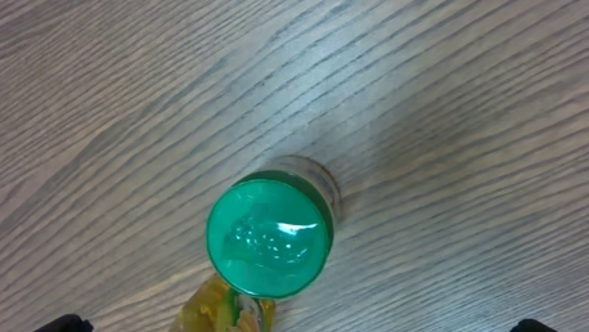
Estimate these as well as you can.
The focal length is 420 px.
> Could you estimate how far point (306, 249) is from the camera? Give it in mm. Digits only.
208
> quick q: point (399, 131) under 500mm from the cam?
Yes.
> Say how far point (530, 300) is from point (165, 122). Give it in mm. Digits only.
283
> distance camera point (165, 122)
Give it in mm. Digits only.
300
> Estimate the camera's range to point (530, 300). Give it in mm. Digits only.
276
